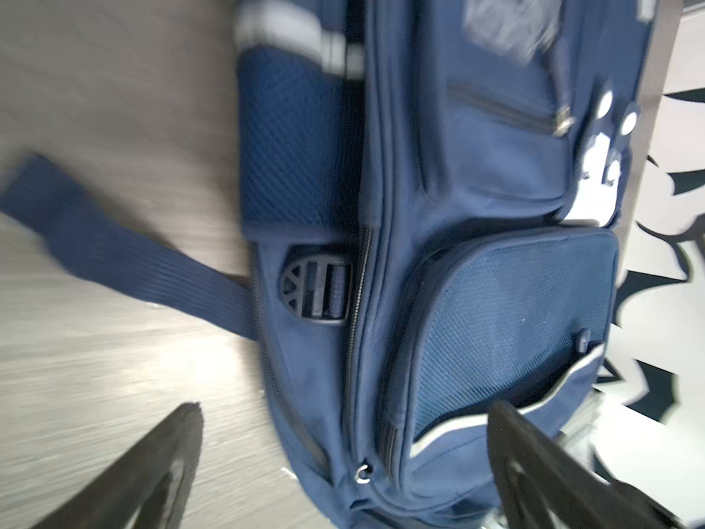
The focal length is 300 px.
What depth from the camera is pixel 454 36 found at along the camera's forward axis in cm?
12.1

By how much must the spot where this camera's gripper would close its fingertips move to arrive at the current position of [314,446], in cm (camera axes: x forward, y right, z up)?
(7.2, -1.6, -4.7)

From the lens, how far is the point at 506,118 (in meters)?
0.140

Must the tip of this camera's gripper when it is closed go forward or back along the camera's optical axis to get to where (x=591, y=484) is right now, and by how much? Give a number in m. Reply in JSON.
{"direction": "back", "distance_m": 0.029}

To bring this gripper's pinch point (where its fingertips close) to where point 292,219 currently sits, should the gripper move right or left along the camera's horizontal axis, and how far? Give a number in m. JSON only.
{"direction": "left", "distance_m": 0.021}

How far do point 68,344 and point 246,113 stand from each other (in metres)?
0.122

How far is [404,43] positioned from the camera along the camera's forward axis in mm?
117

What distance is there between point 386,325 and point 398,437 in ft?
0.178

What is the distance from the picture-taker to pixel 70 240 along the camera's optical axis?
117 millimetres

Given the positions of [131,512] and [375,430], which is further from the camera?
[375,430]

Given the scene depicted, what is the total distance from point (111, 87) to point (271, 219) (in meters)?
0.084

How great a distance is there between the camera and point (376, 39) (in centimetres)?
11.3

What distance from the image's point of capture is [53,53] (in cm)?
10.4

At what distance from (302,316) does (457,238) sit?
0.086 m

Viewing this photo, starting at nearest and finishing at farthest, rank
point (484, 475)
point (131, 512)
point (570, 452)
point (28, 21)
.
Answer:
point (131, 512)
point (28, 21)
point (484, 475)
point (570, 452)

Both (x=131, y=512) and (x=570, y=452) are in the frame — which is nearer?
(x=131, y=512)

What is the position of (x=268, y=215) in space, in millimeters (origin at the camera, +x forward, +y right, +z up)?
(122, -35, 20)

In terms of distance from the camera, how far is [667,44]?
0.548 meters

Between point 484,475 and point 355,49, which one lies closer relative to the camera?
point 355,49

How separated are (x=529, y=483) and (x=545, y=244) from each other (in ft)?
0.454

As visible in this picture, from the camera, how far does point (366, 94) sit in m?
0.119

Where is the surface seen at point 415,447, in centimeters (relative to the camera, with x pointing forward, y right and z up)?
(15.9, 3.2, -8.9)

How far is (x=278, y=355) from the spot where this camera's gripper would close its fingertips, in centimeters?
6.1

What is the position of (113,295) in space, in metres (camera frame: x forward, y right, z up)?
(0.130, -0.110, -0.013)

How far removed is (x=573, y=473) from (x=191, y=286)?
156 millimetres

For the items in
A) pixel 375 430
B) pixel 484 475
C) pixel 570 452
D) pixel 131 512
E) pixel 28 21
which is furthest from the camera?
pixel 570 452

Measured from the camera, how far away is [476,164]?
0.132 metres
